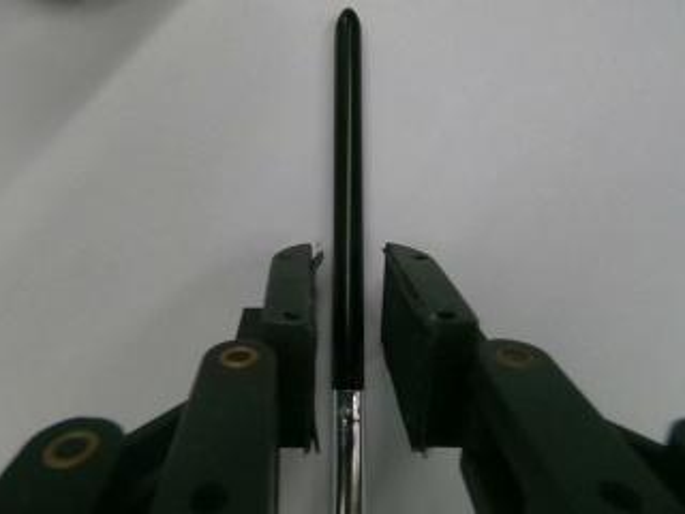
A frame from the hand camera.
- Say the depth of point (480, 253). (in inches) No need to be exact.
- 5 in
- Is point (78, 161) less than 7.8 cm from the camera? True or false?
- false
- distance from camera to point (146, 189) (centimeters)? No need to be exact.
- 12 cm
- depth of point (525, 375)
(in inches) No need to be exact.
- 3 in
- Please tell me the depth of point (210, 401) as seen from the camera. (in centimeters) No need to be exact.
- 6 cm
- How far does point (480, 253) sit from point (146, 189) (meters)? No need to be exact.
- 0.09 m
